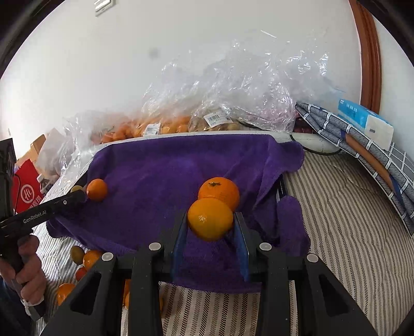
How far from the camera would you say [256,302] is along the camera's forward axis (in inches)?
3.85

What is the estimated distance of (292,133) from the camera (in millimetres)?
247

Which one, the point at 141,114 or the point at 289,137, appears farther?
the point at 141,114

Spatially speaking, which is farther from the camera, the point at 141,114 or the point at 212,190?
the point at 141,114

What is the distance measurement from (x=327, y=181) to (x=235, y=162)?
146 millimetres

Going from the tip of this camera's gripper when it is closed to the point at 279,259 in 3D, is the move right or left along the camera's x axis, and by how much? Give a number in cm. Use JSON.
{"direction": "right", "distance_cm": 3.3}

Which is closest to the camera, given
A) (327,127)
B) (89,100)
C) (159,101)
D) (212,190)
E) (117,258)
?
(117,258)

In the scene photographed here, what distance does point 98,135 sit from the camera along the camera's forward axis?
34.1 centimetres

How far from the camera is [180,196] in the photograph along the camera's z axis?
199 mm

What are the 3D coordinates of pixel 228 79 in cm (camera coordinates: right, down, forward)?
(4.1, -21.4, 30.8)

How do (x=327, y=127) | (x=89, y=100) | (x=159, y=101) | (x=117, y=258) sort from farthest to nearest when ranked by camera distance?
(x=89, y=100) > (x=159, y=101) > (x=327, y=127) > (x=117, y=258)

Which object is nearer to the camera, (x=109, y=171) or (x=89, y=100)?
(x=109, y=171)

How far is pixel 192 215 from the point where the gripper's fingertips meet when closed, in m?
0.025

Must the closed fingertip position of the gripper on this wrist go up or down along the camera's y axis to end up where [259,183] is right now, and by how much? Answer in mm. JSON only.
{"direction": "up", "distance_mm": 27}

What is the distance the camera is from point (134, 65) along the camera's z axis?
338 millimetres

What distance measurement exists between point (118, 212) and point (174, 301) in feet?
0.461

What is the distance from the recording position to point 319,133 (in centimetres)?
22.5

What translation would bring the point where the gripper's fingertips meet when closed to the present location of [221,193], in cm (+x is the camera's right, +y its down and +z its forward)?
(1.0, -1.9, 2.0)

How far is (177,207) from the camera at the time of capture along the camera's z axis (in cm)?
18.6

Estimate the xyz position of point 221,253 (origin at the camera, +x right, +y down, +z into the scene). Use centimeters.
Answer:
(1.0, 7.1, 13.3)

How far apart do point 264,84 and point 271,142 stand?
5.05 inches

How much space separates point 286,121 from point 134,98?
0.416 m

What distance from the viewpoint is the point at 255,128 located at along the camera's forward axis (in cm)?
27.5

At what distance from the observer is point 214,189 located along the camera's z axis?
0.501 feet

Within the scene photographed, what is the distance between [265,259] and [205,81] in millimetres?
377

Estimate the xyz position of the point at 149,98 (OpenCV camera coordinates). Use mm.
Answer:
(-165, -210, 376)

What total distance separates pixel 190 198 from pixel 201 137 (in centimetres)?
11.3
